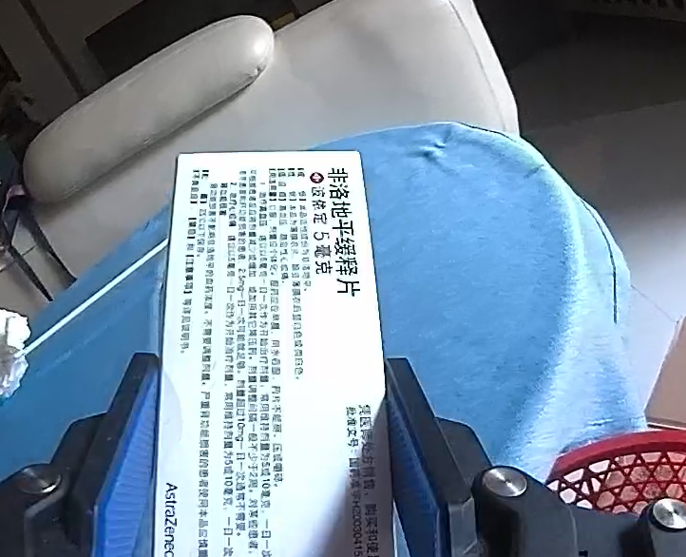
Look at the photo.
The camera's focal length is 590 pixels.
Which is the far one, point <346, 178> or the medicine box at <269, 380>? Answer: point <346, 178>
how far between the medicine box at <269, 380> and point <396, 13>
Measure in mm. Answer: 952
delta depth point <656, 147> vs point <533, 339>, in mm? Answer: 1138
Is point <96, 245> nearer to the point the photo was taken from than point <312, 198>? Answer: No
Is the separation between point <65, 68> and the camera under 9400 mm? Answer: Yes
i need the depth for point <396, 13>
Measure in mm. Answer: 933
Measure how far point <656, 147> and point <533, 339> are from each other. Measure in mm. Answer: 1447
